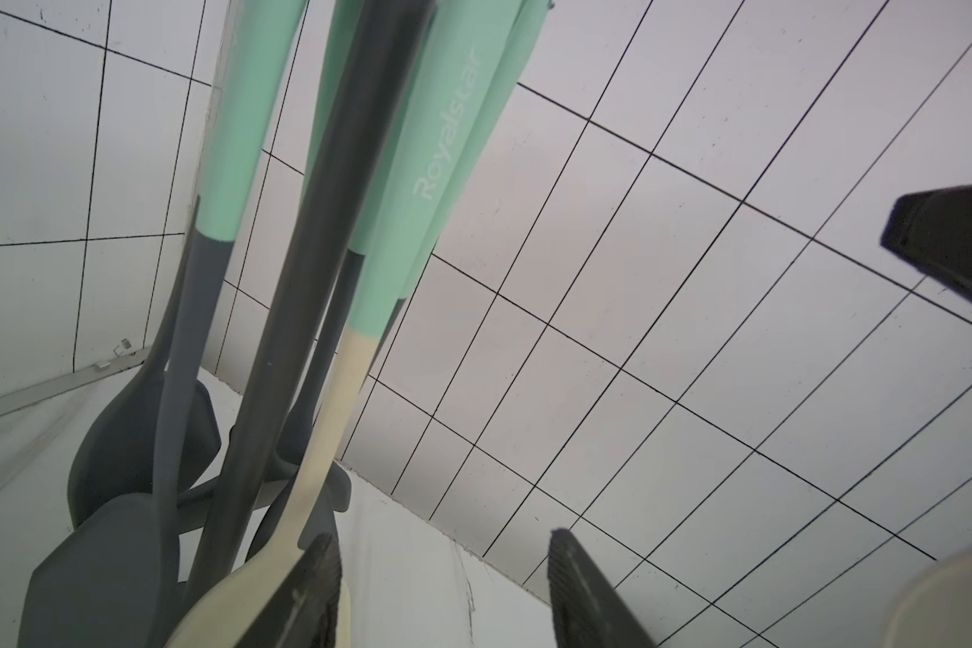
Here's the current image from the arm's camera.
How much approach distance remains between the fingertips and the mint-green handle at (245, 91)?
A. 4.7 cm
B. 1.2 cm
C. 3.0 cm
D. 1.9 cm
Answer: A
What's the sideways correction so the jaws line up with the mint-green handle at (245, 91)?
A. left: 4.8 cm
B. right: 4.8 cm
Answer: A
